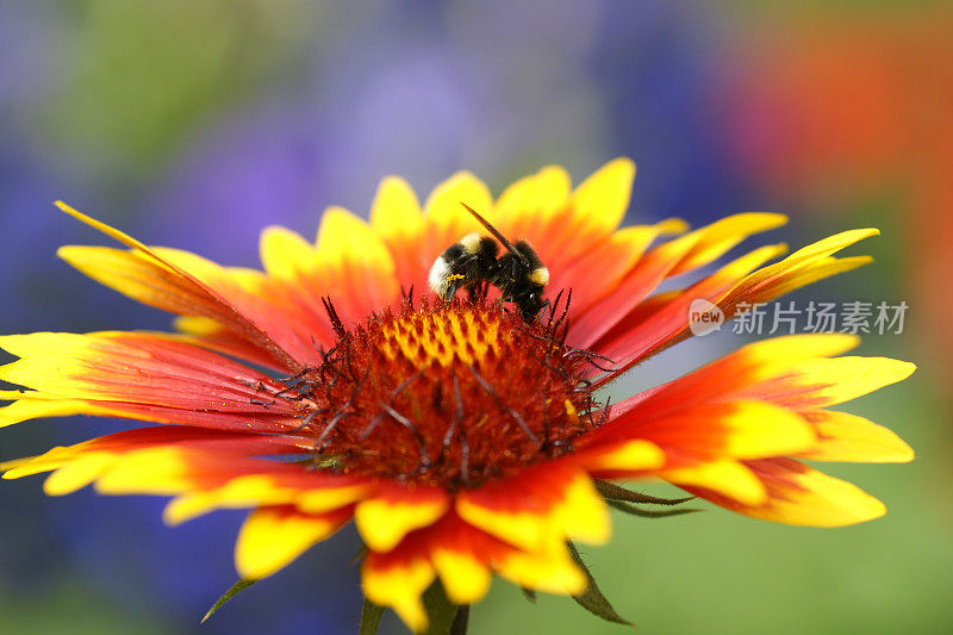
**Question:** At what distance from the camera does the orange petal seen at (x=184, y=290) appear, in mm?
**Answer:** 145 millimeters.

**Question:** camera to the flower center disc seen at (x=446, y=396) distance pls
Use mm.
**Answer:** 133 millimeters.

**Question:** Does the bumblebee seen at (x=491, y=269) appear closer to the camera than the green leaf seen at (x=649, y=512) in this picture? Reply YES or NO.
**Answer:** NO.

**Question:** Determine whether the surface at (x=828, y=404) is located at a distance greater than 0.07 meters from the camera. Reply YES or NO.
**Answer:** YES.

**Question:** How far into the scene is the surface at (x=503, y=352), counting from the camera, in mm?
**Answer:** 139 millimeters.

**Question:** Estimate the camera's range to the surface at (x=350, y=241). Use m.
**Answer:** 0.172 meters.

